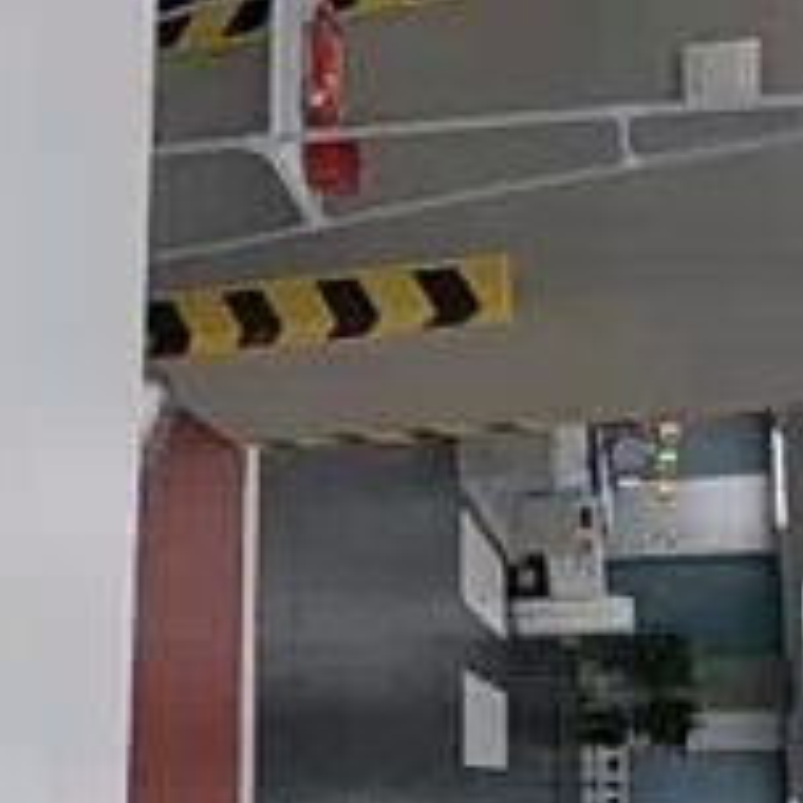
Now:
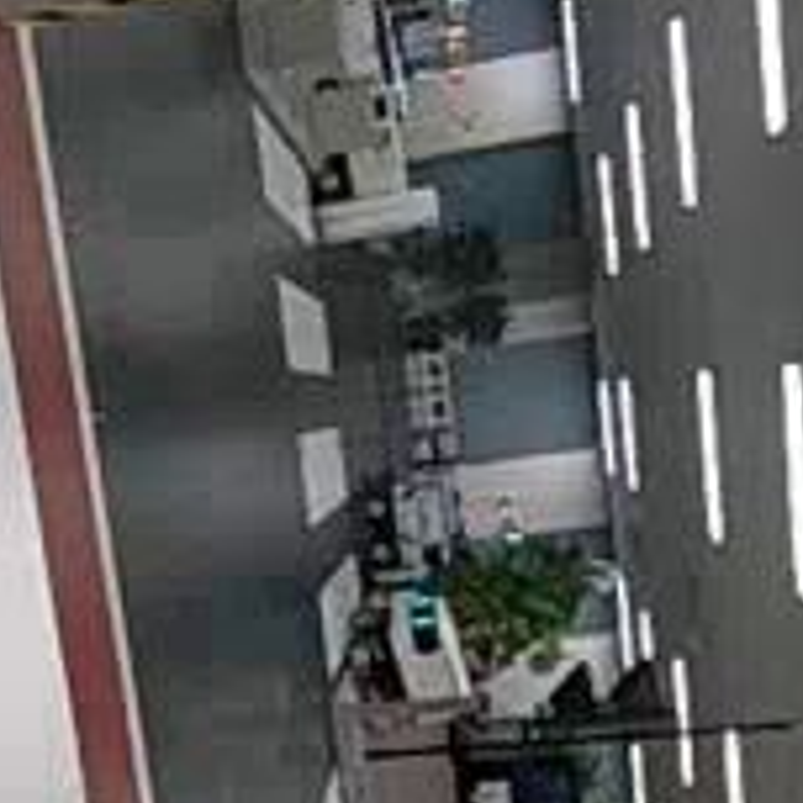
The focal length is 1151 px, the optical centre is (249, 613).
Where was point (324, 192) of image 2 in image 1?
[520, 588]
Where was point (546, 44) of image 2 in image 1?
[754, 471]
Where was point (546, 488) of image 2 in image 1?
out of view
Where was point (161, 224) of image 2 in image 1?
[355, 621]
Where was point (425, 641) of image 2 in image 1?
out of view
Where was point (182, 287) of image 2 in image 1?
[367, 683]
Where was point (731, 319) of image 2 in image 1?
out of view
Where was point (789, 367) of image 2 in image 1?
out of view
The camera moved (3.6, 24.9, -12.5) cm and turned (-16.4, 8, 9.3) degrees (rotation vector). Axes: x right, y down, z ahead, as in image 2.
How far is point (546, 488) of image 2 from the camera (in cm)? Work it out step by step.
Match in image 1: out of view, so can't triangulate
Depth by eye ≈ 1293.4 cm
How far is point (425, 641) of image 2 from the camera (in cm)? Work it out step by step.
Match in image 1: out of view, so can't triangulate
Depth by eye ≈ 763.6 cm
